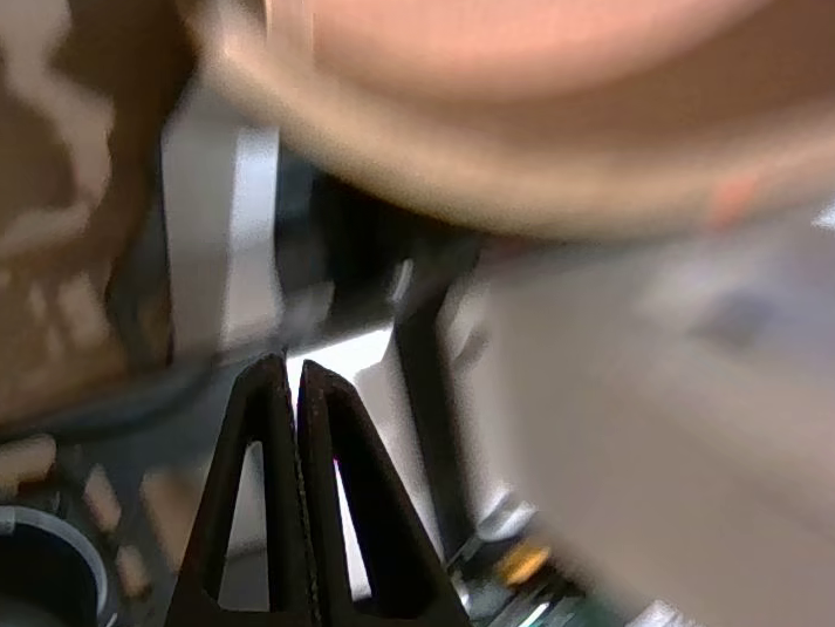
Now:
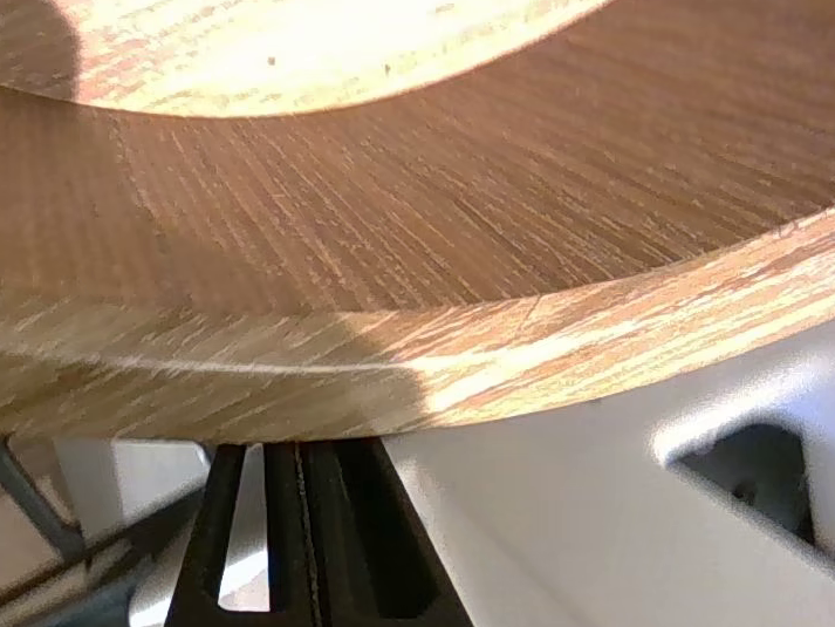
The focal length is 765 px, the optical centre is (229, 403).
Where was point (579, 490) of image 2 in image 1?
[583, 318]
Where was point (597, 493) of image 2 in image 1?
[594, 320]
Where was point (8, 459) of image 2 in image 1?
[132, 333]
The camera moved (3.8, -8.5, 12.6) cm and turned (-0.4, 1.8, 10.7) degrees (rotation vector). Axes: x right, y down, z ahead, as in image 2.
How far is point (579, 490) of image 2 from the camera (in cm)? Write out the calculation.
In image 1: (583, 318)
Lens distortion: small
Corrected for the turn = (583, 318) rotated by (0.4, -1.8, -10.7) degrees = (533, 253)
Shift in y = 253 - 490 = -237 px
Pixels from centre = 253 - 403 = -150 px
Depth = (focal length × move down - pixels from centre × move ahead) / shift = (765 × (-8.5) - (-150) × 12.6) / (-237) = (-6502.5 - (-1890)) / (-237) = -4612.5 / (-237) = 19.5 cm
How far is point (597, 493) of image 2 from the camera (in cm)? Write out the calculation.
In image 1: (594, 320)
Lens distortion: small
Corrected for the turn = (594, 320) rotated by (0.4, -1.8, -10.7) degrees = (544, 253)
Shift in y = 253 - 493 = -240 px
Pixels from centre = 253 - 403 = -150 px
Depth = (focal length × move down - pixels from centre × move ahead) / shift = (765 × (-8.5) - (-150) × 12.6) / (-240) = (-6502.5 - (-1890)) / (-240) = -4612.5 / (-240) = 19.2 cm
